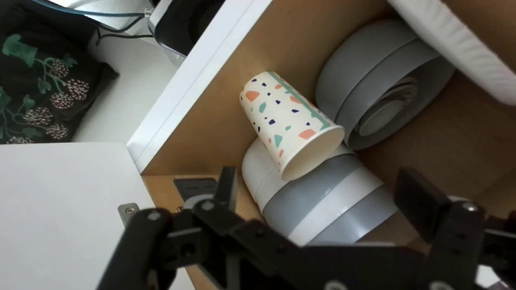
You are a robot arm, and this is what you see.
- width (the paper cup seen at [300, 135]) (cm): 6.9
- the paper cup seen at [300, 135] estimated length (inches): 4.9
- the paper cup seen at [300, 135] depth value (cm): 29.9
